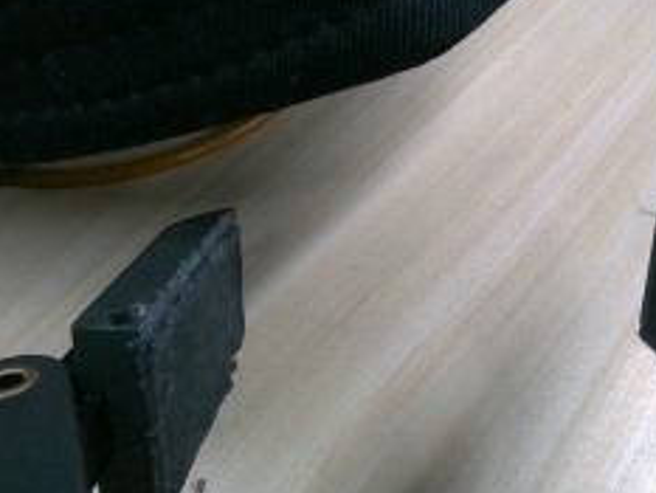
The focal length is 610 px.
Kindly provide the distance between the spot at pixel (x=451, y=269) and the spot at pixel (x=330, y=249). Report lengths in inches. 1.3 inches.
Kindly provide the distance between the spot at pixel (x=116, y=457) and the spot at pixel (x=128, y=201). Report lengths in inches. 4.8 inches.
Kindly provide the distance between the spot at pixel (x=74, y=311) and the spot at pixel (x=49, y=350). Report lengths in inches. 0.4 inches.
How far into the scene is the spot at pixel (x=128, y=201), counting from the camera (inches)? 7.2 inches.
What's the depth of the spot at pixel (x=564, y=291) in this frame (inches)? 6.4 inches.
checking depth order, the spot at pixel (x=74, y=311) or the spot at pixel (x=116, y=457) nearer the camera? The spot at pixel (x=116, y=457).
the depth at the spot at pixel (x=49, y=350) (inches)? 6.3 inches.
How far from the camera would you say the spot at pixel (x=451, y=269) is (inches)? 6.6 inches.
